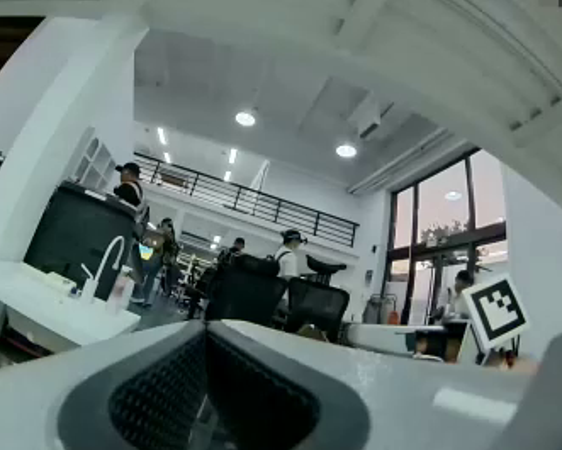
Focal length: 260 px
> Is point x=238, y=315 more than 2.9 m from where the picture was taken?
no
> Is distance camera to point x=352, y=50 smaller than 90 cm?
no
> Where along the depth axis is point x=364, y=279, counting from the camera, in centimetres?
About 700.6 cm.
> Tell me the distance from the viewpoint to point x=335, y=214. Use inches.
Maybe 281.0 in.
